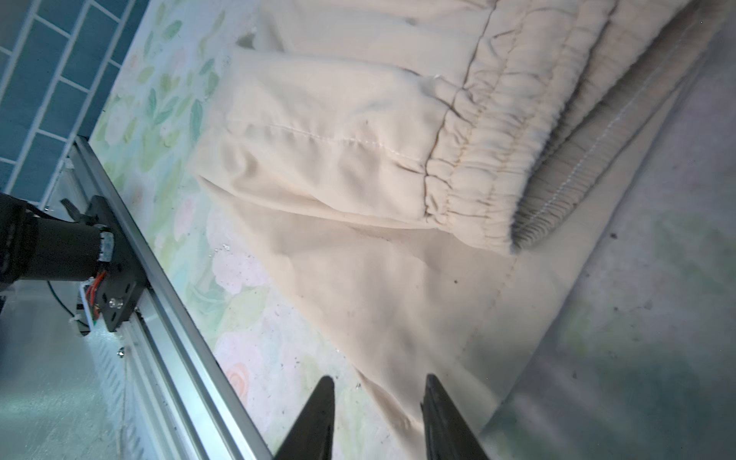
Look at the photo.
viewer distance to point (176,219) = 28cm.
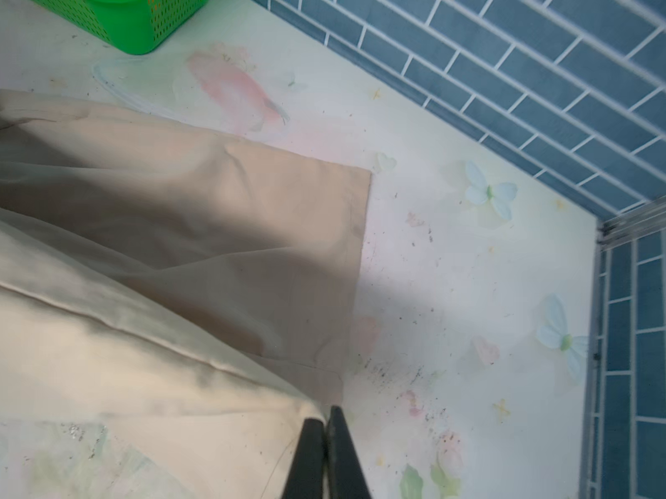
viewer distance to point (213,251) = 33cm.
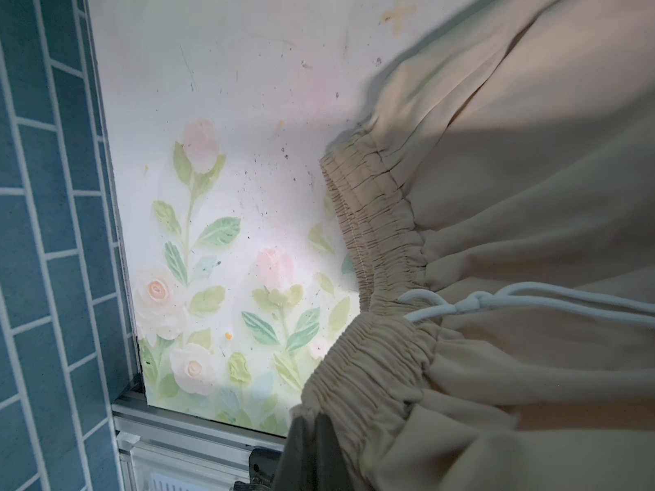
viewer distance to point (156,100) = 27cm.
